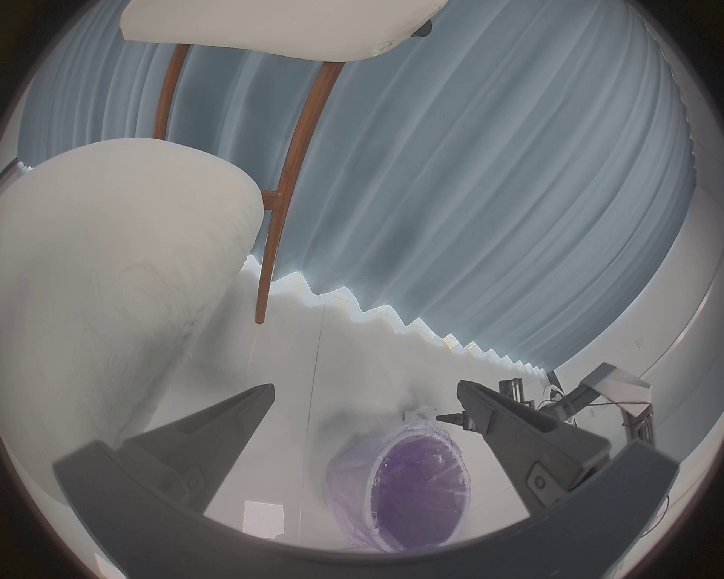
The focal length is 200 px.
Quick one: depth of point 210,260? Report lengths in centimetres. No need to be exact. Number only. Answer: 11
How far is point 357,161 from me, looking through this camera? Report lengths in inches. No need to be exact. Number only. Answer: 19
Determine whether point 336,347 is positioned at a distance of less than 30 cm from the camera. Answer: No
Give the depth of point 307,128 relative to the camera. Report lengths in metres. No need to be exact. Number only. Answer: 0.23
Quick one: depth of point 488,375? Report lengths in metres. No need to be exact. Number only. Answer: 0.96
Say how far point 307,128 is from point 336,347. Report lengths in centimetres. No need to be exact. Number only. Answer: 59
